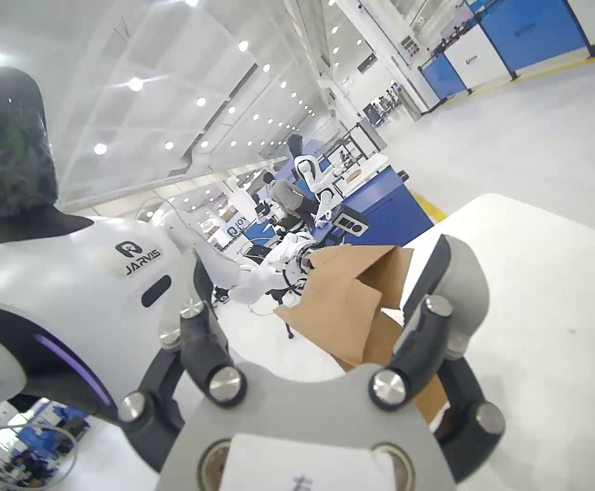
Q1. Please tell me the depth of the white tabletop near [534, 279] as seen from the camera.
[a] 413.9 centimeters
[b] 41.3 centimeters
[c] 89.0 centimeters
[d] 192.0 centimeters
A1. b

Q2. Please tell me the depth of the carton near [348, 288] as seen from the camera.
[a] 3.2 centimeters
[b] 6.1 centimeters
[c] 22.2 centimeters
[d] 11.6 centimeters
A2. c

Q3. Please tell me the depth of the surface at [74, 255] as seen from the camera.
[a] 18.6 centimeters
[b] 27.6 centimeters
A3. b

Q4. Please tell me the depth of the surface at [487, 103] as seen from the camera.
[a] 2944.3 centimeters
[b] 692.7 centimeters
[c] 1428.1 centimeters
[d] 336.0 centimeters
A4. d

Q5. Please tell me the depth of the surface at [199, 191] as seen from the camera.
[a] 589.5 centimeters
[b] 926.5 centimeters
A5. a

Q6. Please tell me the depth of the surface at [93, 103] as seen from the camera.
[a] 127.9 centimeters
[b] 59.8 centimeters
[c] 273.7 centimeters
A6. c

